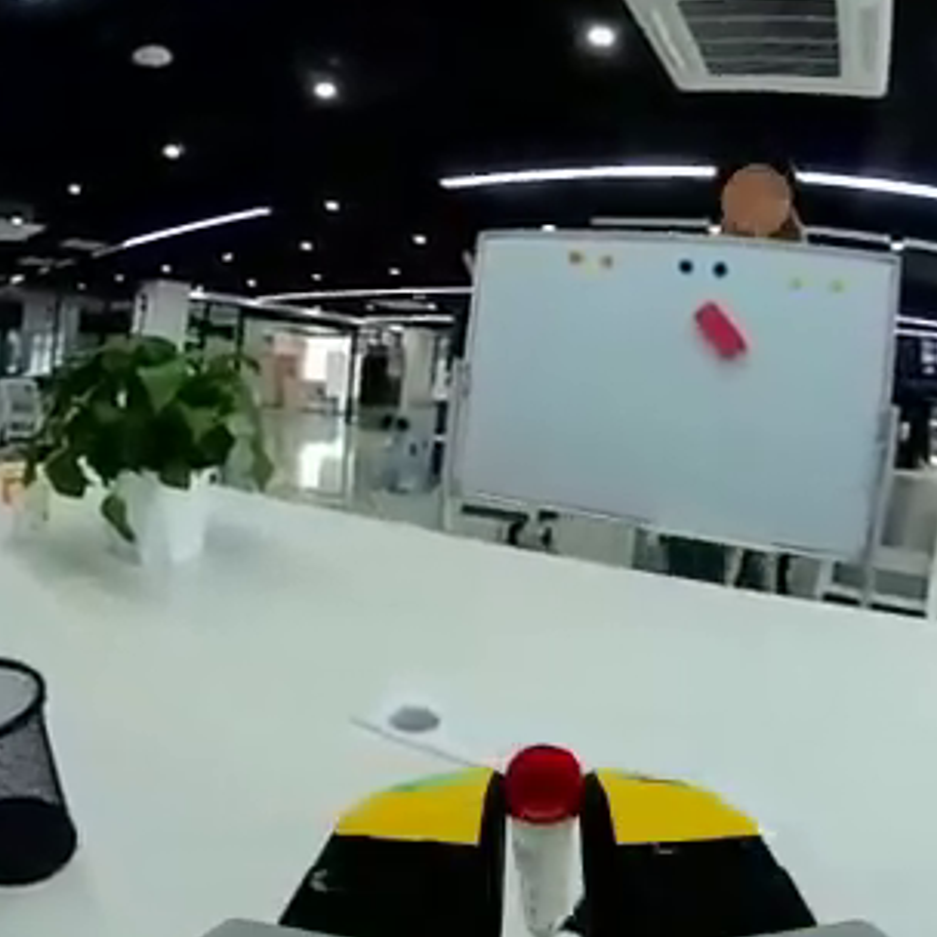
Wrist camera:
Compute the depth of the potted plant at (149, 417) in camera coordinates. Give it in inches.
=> 26.9 in
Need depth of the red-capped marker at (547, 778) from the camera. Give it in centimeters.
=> 10.7 cm
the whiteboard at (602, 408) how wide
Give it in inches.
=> 23.4 in
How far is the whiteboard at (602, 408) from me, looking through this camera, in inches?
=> 52.0 in
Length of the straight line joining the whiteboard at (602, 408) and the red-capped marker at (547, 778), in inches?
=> 49.0 in
